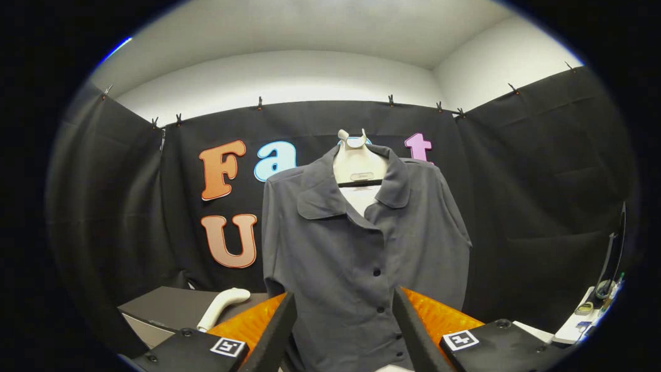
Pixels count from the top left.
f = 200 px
The camera depth at the spot at (420,271) is 34.4 cm.
The spot at (443,156) has a depth from the camera of 113.0 cm.
Straight-line distance, the spot at (443,156) to the spot at (425,244): 99.6 cm.
Of the two, the spot at (331,235) and the spot at (475,295), the one nearest the camera is the spot at (331,235).
Of the spot at (425,244) and the spot at (330,147), the shallower in depth is the spot at (425,244).
The range from the camera to the spot at (421,329) is 6.8 cm.
From the spot at (331,235) to the spot at (421,329) it is 29.3 cm.
